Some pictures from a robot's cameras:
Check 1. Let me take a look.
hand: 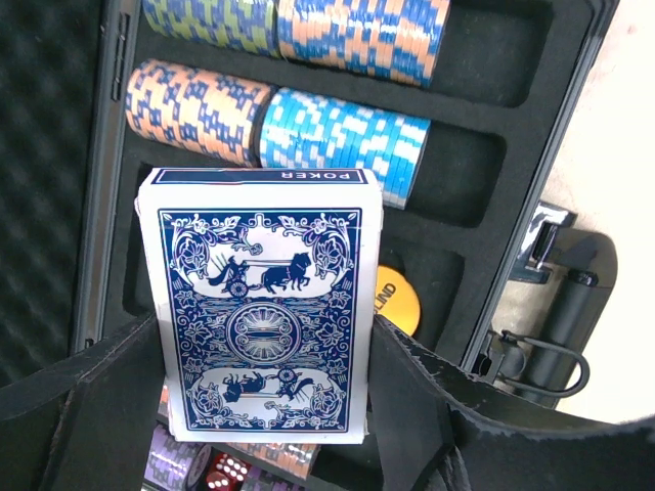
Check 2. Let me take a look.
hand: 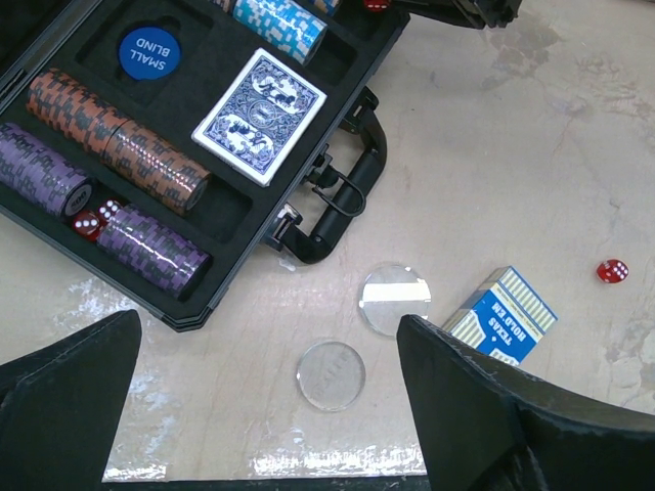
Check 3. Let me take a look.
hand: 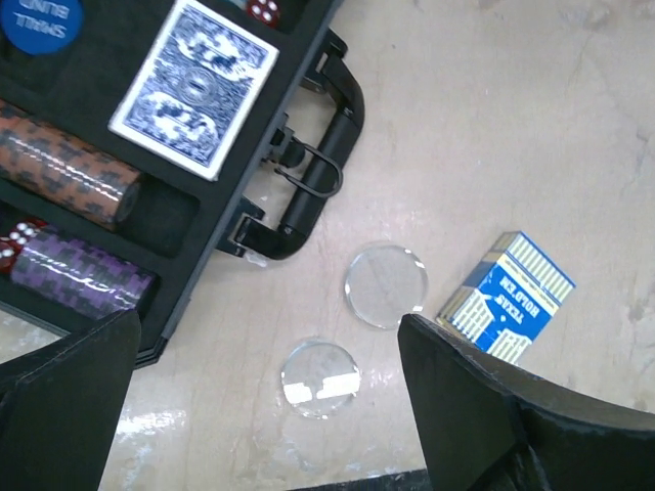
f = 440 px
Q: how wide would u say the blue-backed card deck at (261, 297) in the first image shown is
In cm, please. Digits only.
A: 6.4
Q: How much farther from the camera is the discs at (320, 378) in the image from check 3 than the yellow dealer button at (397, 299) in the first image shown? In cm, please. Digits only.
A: 10.9
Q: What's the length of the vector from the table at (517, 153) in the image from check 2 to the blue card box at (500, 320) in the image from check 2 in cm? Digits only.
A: 17.1
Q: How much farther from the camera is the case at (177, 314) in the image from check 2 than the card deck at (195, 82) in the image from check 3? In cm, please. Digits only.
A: 5.6
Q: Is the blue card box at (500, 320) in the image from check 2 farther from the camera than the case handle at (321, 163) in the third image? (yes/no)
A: Yes.
